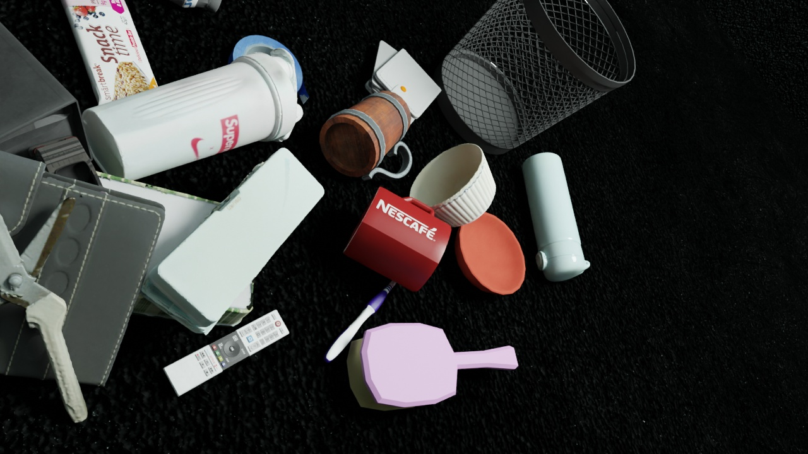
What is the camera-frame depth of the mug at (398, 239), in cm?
68.4
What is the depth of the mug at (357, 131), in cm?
74.2
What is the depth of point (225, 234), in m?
0.50
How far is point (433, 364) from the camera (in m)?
0.65
